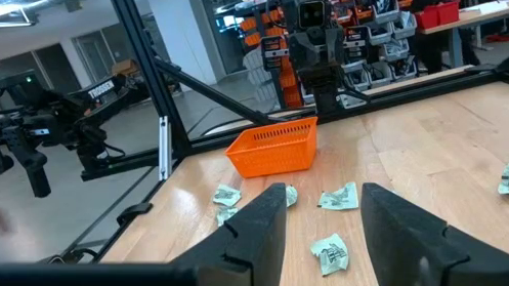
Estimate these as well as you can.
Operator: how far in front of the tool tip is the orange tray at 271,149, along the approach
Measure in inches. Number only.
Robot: 15.9
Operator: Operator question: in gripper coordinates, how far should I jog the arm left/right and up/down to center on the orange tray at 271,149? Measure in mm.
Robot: left by 43, then down by 145
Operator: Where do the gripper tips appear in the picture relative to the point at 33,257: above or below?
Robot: above
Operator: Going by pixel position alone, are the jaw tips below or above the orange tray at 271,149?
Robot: below
